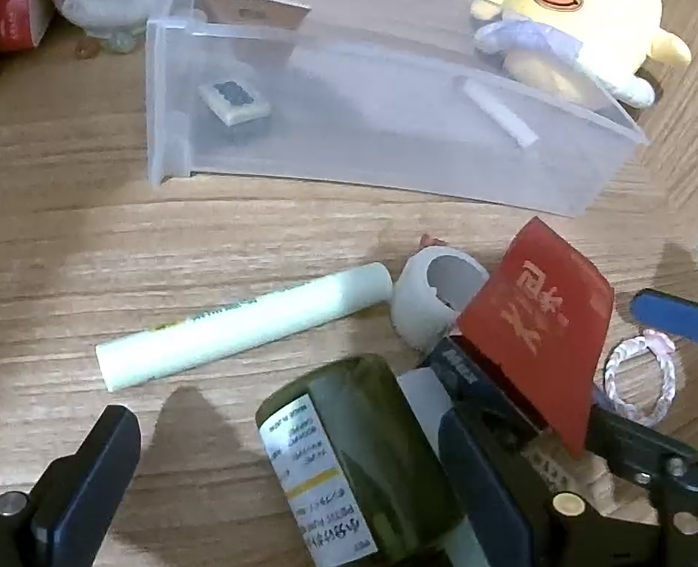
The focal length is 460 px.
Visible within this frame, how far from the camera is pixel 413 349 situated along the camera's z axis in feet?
0.566

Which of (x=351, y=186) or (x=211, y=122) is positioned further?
(x=351, y=186)

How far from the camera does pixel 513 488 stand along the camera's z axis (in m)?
0.076

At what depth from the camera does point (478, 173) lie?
225mm

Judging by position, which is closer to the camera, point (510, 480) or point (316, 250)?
point (510, 480)

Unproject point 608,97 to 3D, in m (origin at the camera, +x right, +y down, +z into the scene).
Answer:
(0.168, -0.116, 0.236)

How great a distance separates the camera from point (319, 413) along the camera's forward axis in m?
0.109

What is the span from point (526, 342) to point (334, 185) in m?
0.118

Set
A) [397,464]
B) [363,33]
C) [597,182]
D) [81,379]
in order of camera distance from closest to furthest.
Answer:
[397,464] < [81,379] < [597,182] < [363,33]

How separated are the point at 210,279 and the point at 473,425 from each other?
0.110m

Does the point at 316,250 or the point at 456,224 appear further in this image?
the point at 456,224

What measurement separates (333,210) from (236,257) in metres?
0.053

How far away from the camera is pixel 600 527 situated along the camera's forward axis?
6.4cm

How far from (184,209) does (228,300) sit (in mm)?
50

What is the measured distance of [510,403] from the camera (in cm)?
13.7

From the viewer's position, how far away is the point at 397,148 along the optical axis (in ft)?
0.663

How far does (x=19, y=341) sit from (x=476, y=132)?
0.208 m

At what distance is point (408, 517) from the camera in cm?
9.7

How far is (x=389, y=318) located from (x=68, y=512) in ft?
0.449

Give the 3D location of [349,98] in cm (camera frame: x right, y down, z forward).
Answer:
(0.1, -7.5, 17.3)

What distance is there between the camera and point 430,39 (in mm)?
312

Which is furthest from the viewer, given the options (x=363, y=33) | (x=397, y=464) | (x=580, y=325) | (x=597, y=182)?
(x=363, y=33)

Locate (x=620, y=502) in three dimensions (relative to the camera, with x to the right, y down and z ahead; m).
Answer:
(0.123, 0.094, 0.157)
